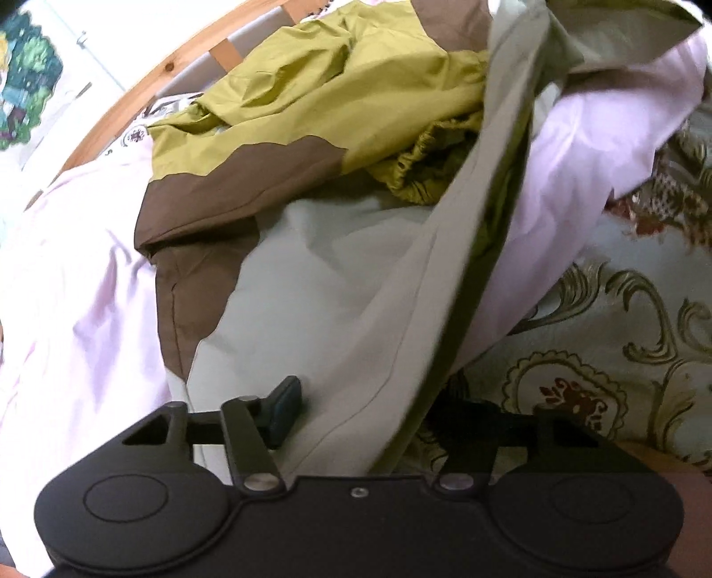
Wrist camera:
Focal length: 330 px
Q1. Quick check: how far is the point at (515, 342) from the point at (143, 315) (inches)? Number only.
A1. 11.5

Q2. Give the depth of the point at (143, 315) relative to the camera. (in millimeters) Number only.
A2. 260

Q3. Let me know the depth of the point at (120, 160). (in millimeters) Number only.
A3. 370

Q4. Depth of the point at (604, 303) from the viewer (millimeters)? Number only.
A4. 144

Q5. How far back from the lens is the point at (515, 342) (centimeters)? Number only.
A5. 16.1

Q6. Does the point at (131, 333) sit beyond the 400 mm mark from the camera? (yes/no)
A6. no

